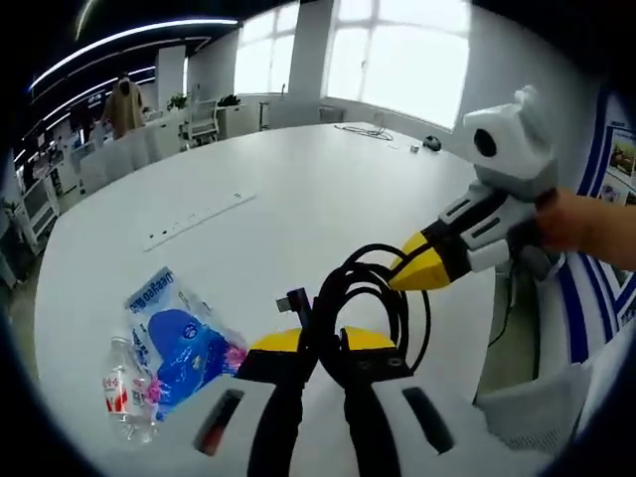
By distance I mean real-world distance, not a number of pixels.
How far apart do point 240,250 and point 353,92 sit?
2.628m

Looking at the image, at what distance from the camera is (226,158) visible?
0.676 m

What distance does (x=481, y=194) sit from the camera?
0.147 metres

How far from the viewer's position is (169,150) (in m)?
2.125

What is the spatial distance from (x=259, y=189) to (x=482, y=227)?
1.610 feet

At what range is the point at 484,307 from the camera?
0.945 ft

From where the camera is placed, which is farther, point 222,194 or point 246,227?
point 222,194

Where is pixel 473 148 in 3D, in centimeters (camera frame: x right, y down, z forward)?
(12.5, -7.3, 13.0)

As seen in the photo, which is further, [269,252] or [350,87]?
[350,87]

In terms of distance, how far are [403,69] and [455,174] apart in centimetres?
169.5

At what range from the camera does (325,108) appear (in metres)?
2.135

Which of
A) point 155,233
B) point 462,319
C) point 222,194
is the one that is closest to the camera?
point 462,319

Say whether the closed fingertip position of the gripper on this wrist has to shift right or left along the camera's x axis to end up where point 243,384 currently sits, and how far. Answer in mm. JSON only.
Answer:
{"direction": "left", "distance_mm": 25}

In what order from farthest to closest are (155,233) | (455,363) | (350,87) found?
(350,87) > (155,233) > (455,363)

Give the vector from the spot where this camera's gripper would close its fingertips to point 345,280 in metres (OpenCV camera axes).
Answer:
(0.018, -0.020, 0.020)

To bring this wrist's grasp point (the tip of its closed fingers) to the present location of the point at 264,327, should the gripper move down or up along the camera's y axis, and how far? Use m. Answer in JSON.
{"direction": "down", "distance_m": 0.065}

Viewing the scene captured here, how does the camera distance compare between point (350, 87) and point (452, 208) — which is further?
point (350, 87)

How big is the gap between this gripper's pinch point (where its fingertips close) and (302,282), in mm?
185

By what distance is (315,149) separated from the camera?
822 millimetres

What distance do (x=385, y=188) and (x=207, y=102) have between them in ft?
10.198

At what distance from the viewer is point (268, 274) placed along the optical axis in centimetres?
30.9

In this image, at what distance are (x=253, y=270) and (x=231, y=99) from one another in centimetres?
351.5

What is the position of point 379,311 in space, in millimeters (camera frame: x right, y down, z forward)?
(79, 107, 279)

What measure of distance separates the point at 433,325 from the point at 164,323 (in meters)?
0.381

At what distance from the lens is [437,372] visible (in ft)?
0.672

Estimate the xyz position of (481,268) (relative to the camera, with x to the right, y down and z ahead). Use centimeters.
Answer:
(10.8, 2.2, 11.3)

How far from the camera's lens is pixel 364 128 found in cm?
144.8
